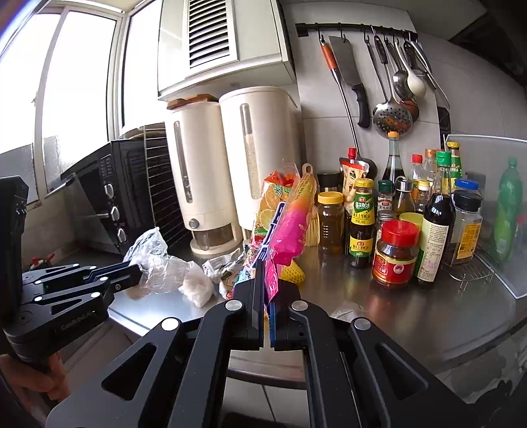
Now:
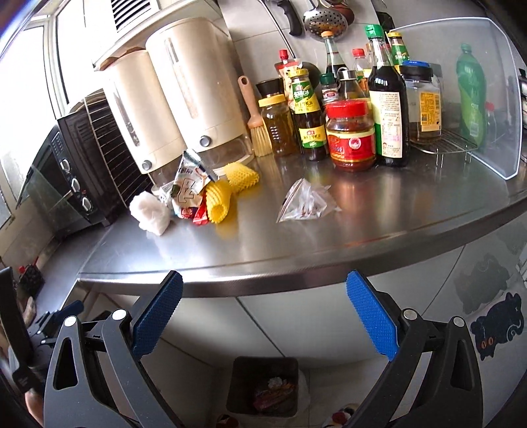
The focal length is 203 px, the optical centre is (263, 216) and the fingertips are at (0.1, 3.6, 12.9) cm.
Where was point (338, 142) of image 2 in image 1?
[384, 264]
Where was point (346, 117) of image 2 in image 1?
[397, 245]
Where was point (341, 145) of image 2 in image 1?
[386, 267]
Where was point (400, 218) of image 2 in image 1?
[416, 343]
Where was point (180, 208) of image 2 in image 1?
[226, 291]
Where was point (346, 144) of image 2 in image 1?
[390, 268]
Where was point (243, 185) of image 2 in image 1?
[290, 281]
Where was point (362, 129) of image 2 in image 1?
[408, 257]
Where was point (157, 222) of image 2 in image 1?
[200, 295]
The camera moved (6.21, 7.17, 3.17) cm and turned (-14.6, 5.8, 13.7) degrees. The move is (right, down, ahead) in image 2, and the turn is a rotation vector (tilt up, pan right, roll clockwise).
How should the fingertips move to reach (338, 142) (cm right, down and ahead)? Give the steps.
Same point in image 1: (384, 264)
Lens distortion: too large to triangulate
Depth ≈ 28.6 cm
Right of the camera ≈ 11.7 cm
Down from the camera ≈ -11.5 cm
From the fingertips = (right, down, depth) − fingertips = (11.7, -11.5, 28.6) − (0.1, 3.6, 12.9) = (11.6, -15.1, 15.7) cm
Would the fingertips close on that exact spot? no
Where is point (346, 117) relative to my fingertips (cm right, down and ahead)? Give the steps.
Same point in image 1: (397, 245)
Lens distortion: too large to triangulate
Depth ≈ 25.7 cm
Right of the camera ≈ 12.3 cm
Down from the camera ≈ -14.7 cm
From the fingertips = (right, down, depth) − fingertips = (12.3, -14.7, 25.7) − (0.1, 3.6, 12.9) = (12.2, -18.3, 12.8) cm
Would the fingertips close on that exact spot? no
